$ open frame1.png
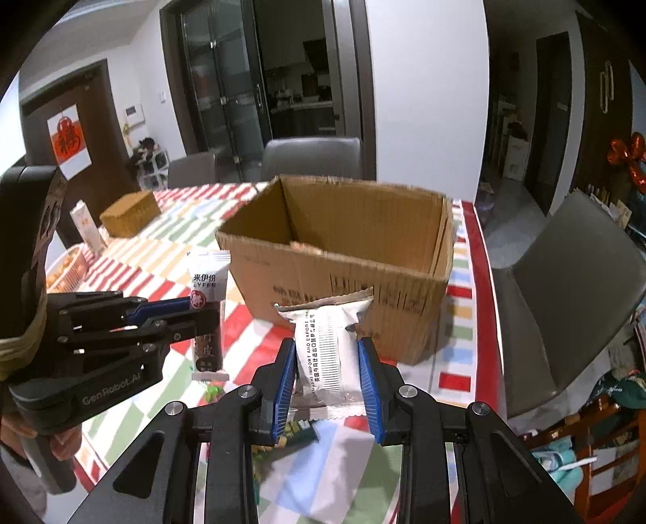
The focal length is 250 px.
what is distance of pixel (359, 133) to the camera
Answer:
50.4 inches
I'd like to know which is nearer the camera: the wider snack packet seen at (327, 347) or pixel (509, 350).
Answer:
The wider snack packet seen at (327, 347)
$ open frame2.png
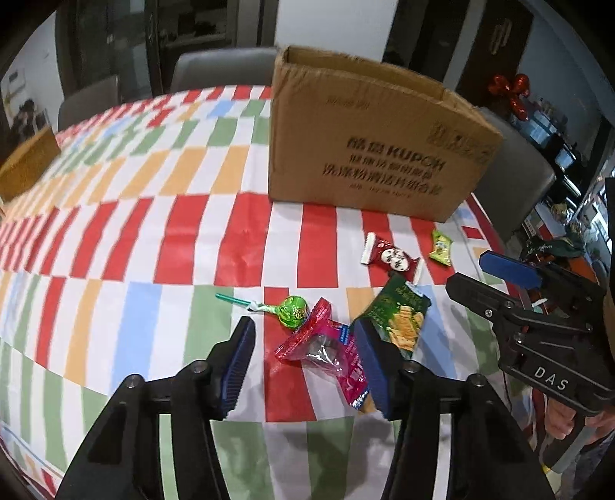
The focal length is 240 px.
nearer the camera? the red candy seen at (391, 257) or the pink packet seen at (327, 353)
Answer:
The pink packet
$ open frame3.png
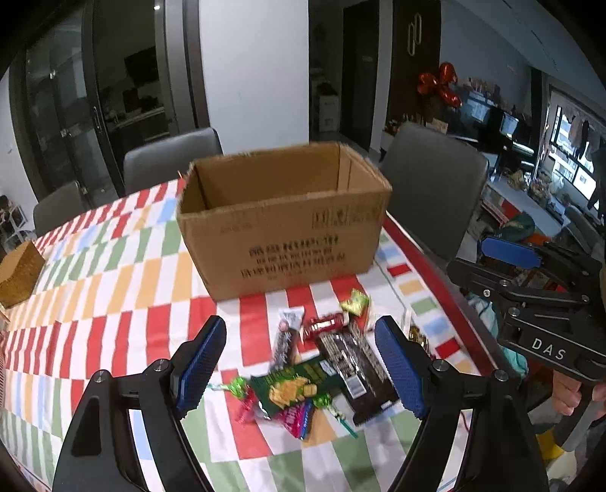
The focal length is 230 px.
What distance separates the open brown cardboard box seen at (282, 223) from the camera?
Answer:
9.2 inches
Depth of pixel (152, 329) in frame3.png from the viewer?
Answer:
10.8 inches
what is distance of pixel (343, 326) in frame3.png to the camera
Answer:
10.5 inches
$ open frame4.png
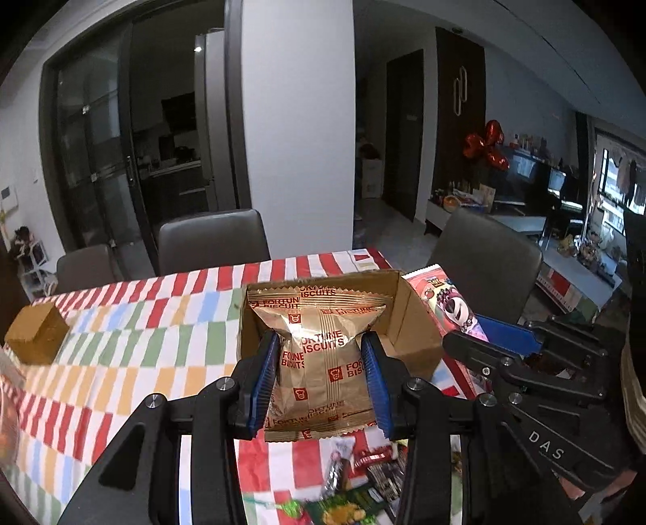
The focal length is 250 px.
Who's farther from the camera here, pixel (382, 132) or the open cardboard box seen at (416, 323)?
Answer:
Pixel (382, 132)
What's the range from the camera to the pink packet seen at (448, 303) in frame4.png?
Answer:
5.8 inches
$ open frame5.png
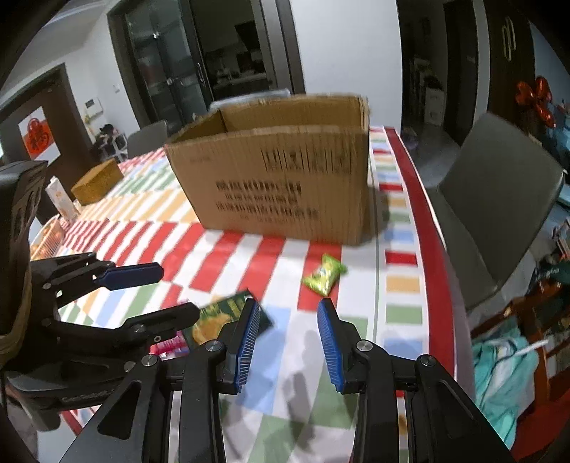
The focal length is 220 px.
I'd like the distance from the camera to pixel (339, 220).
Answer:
9.1 inches
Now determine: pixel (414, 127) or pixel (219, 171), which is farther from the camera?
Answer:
Pixel (414, 127)
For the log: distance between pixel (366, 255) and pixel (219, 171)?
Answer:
7.7 inches
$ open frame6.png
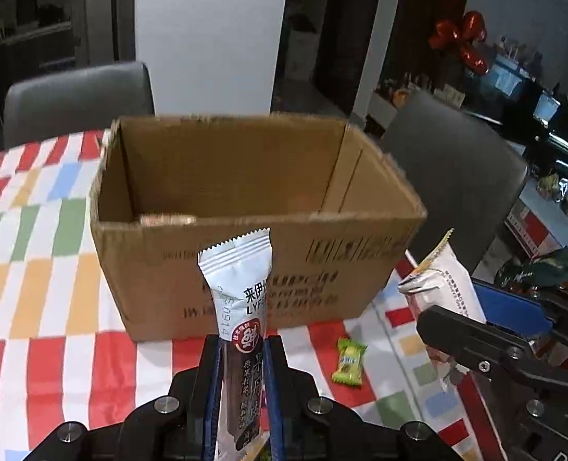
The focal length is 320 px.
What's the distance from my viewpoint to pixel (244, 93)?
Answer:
53.0 inches
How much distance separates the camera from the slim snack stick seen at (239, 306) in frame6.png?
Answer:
4.1 inches
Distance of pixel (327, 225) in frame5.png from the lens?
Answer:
9.6 inches
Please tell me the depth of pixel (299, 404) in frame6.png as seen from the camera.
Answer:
3.1 inches
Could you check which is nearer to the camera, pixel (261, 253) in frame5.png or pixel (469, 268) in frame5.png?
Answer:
Pixel (261, 253) in frame5.png
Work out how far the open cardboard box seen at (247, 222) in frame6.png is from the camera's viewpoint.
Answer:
7.1 inches
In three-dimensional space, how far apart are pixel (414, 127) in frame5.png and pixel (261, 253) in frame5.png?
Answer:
125.4 inches
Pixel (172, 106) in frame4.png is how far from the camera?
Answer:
91.7 inches
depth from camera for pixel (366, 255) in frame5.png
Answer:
9.9 inches
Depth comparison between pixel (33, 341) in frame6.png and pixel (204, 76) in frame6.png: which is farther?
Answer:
Pixel (204, 76) in frame6.png
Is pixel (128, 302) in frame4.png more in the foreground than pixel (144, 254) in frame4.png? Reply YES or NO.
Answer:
YES
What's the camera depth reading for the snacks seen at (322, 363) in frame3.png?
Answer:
9.0 inches
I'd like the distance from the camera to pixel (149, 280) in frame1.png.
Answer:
17.4 inches
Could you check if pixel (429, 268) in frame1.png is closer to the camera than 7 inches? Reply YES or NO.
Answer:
NO
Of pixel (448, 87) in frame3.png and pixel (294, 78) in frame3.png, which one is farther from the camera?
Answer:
Pixel (448, 87) in frame3.png
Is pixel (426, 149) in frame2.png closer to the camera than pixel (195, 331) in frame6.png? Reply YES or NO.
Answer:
YES
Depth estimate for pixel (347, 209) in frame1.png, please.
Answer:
12.8 inches
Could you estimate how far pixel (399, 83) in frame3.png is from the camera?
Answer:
68.8 inches
